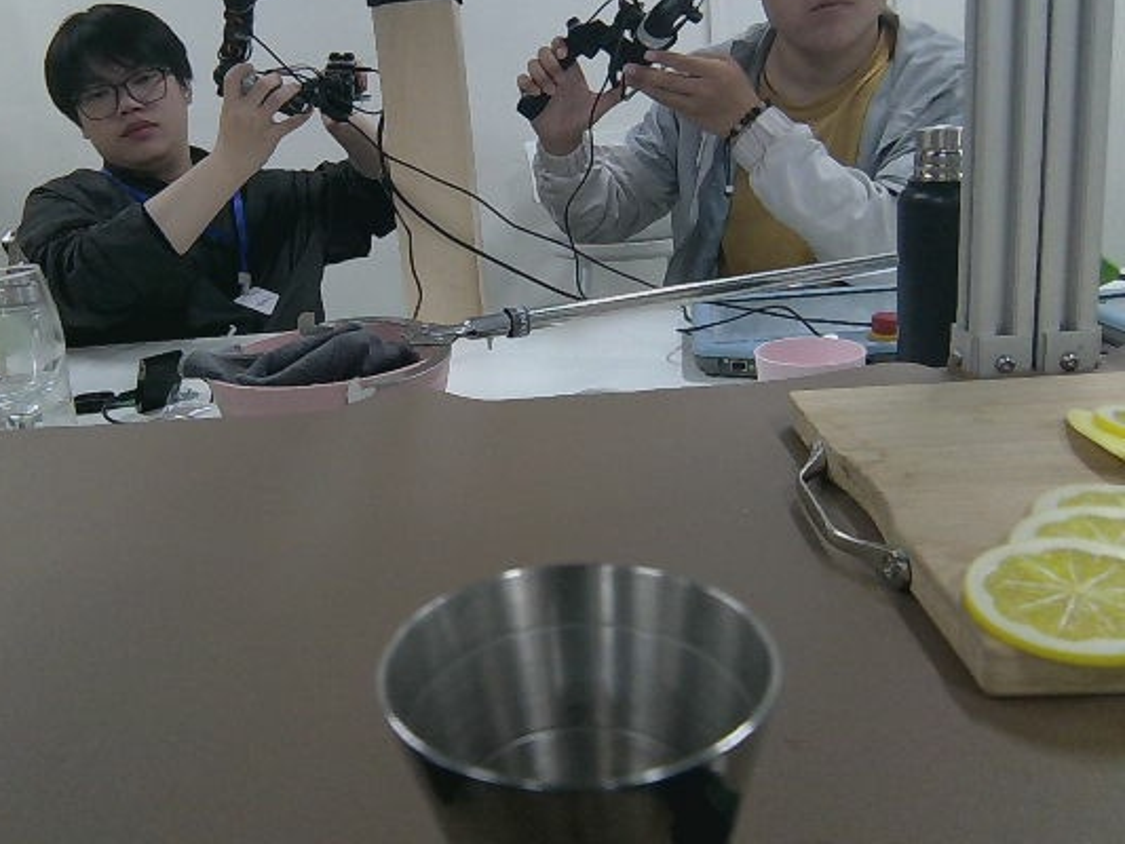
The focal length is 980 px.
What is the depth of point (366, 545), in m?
0.420
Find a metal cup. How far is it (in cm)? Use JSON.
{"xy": [579, 705], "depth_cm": 13.5}
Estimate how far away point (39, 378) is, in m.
0.729
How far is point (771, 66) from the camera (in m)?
1.360
